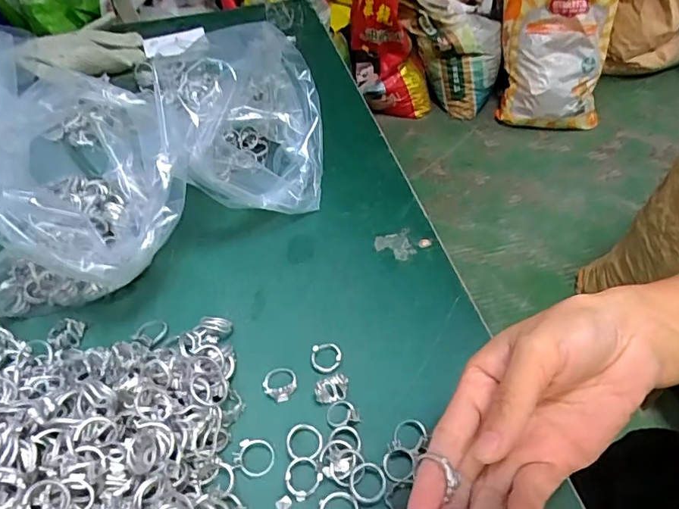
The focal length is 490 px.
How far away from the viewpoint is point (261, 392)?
325 millimetres

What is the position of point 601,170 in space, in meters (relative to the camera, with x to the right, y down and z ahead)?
(0.853, -0.275, 1.543)

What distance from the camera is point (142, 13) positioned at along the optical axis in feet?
4.331

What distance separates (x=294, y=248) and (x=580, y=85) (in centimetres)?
152.6

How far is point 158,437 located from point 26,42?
46.7cm

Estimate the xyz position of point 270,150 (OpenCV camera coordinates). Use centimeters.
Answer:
(-6.6, -10.0, 48.3)

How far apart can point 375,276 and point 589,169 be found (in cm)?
144.5

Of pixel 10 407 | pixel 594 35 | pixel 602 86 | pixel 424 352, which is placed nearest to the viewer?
pixel 10 407

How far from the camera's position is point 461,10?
5.317 feet

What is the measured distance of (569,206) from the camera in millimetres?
1445

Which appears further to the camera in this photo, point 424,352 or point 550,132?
point 550,132

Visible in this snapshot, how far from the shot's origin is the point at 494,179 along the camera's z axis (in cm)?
154.5

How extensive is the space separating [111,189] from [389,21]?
54.36 inches

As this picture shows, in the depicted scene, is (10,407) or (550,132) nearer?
(10,407)

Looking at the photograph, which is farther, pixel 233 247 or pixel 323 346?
pixel 233 247

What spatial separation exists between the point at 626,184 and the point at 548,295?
566 millimetres

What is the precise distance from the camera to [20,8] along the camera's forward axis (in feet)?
4.229

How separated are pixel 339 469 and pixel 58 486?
14.0 centimetres

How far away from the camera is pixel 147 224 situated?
359mm

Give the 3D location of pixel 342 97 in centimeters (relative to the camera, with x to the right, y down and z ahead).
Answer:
(0.4, -17.4, 54.7)

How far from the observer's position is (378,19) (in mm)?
1534

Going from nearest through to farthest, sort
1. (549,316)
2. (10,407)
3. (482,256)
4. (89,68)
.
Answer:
(549,316)
(10,407)
(89,68)
(482,256)

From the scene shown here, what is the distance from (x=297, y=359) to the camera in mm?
340
